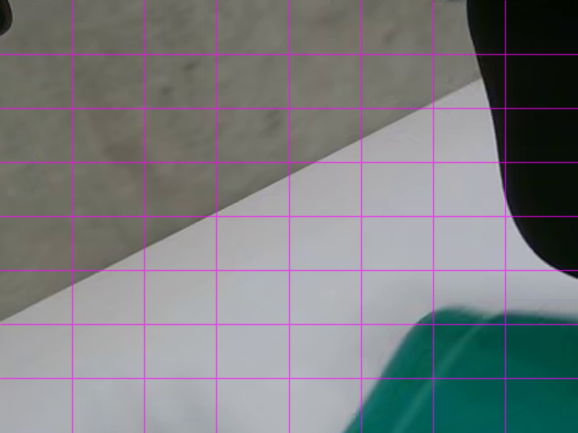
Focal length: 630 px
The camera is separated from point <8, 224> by 616 millimeters.
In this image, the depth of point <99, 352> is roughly 481 millimeters.
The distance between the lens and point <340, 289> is 450 millimeters.
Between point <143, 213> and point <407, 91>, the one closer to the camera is point <143, 213>.
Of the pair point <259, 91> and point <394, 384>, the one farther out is point <259, 91>.
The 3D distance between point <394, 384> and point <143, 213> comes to 429 millimeters.
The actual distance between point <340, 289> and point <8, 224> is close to 365 millimeters.
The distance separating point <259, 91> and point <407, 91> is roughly 222 millimeters.
